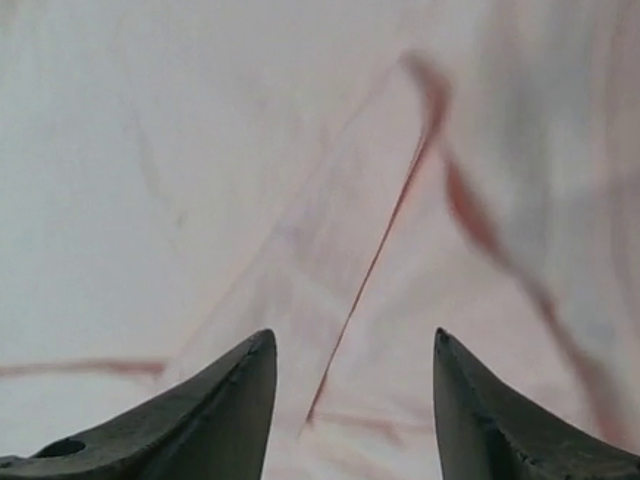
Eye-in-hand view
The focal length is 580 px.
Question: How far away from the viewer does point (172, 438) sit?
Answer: It's roughly 8.2 centimeters from the lens.

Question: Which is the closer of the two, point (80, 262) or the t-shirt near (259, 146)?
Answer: The nearer one is the t-shirt near (259, 146).

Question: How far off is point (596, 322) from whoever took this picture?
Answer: It's about 20.2 centimeters away.

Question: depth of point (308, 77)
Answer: Point (308, 77) sits about 23.7 centimeters away.

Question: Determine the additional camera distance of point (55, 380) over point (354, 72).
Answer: About 16.6 centimeters further away.

